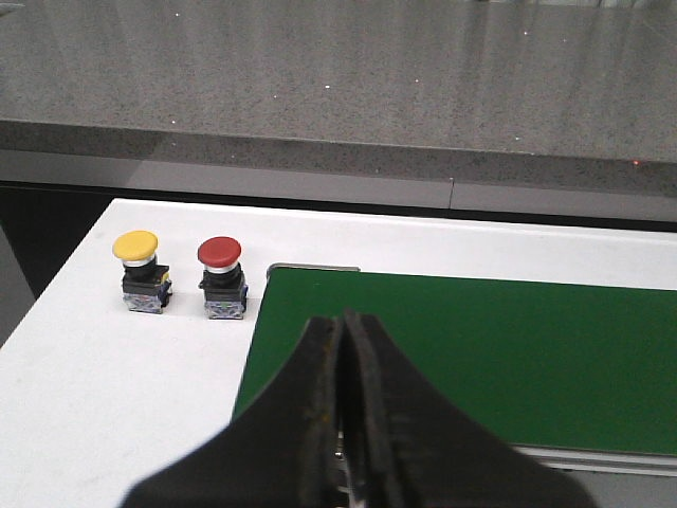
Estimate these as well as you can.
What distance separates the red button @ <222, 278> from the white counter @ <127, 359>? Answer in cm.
10.6 cm.

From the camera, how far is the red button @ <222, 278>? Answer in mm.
467 mm.

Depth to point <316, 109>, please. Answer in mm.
646 mm.

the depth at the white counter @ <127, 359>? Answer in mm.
457 mm.

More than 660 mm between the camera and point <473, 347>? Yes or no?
No.

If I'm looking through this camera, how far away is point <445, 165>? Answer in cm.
58.8 cm.

